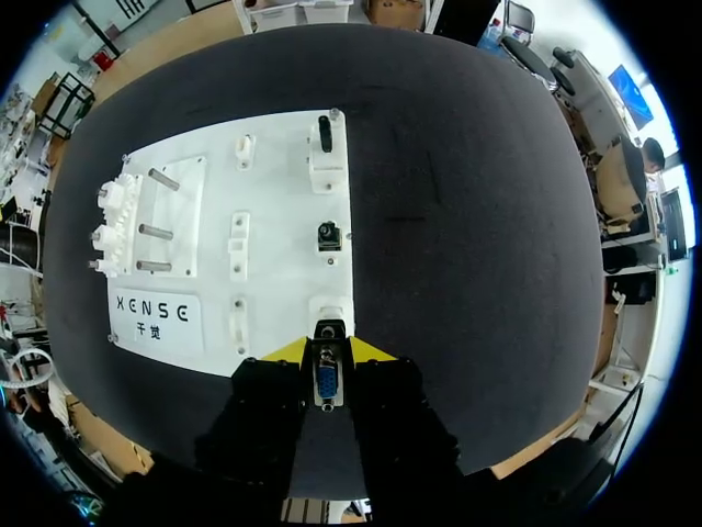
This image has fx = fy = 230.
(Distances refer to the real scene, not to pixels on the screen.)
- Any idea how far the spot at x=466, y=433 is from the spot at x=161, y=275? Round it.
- Approx. 37 cm.
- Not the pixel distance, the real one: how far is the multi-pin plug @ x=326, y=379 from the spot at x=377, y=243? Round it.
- Approx. 13 cm.
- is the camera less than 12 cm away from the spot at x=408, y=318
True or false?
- False.
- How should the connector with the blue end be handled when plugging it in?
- Line it up and push straight
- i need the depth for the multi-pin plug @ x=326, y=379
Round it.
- Approx. 9 cm.
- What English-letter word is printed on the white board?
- XENSE
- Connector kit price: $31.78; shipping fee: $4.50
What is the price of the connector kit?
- $31.78
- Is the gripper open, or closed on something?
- Closed on a connector
